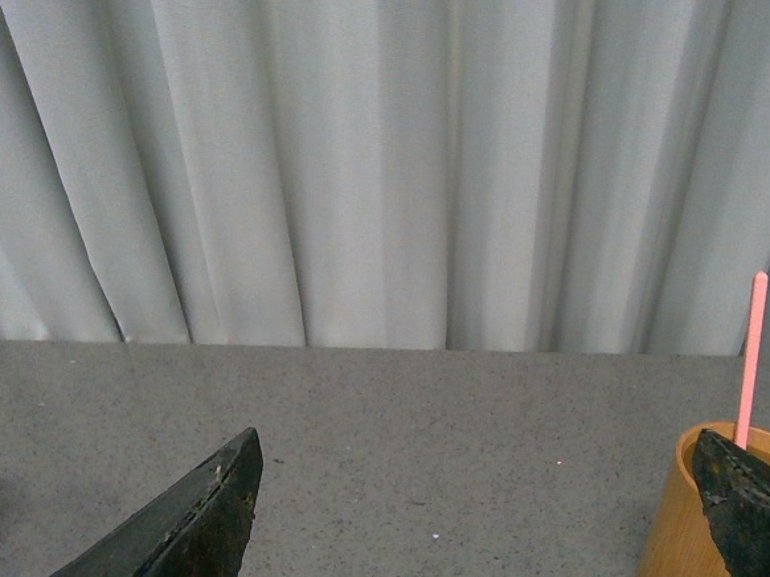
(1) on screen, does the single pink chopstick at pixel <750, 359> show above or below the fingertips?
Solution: Above
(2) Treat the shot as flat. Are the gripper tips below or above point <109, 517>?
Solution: Above
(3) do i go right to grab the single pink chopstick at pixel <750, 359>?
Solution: Yes
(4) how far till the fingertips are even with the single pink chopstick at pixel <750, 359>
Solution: Around 18.7 centimeters
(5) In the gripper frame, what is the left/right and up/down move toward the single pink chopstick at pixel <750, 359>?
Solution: 18.8 centimeters right, 10.6 centimeters down
